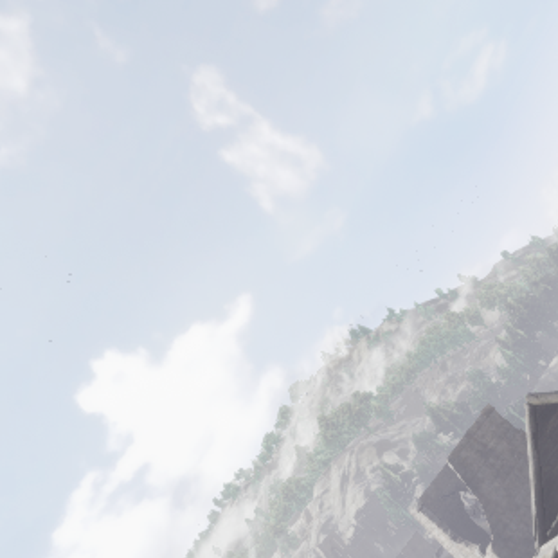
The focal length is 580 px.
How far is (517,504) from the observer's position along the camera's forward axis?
101ft

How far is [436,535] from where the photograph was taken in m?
35.4

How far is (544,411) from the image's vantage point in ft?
79.4

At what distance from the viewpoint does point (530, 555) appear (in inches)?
1173

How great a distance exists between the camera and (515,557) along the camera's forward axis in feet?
97.8

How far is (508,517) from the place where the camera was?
30672mm

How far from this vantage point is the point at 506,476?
104ft

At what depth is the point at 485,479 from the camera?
104 feet

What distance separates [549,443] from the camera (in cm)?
2357
